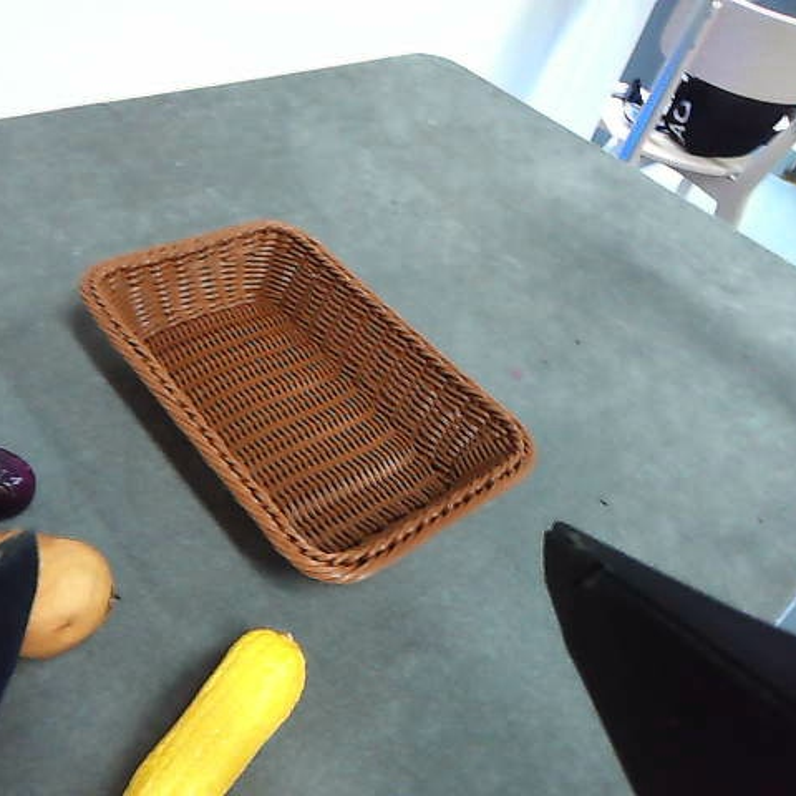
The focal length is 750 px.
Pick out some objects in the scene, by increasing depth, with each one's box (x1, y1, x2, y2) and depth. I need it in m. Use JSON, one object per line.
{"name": "yellow squash", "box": [124, 629, 305, 796], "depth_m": 0.366}
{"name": "brown wicker basket", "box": [81, 221, 534, 582], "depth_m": 0.545}

